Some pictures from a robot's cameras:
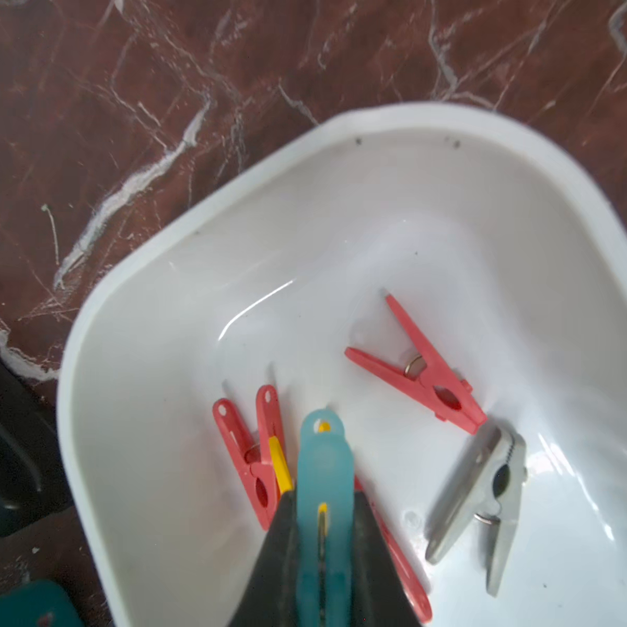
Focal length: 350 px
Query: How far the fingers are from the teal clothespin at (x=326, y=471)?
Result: Approximately 22 mm.
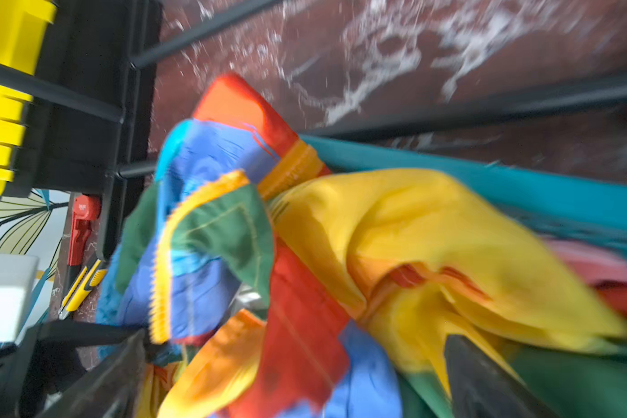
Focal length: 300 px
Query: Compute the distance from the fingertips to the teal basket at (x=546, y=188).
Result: I'd put it at 108 mm.
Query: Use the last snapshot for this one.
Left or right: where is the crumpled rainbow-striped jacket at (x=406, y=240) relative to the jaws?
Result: My answer: right.
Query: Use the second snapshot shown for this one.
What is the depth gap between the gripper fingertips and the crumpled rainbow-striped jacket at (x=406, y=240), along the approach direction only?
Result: 30 mm along the approach axis.
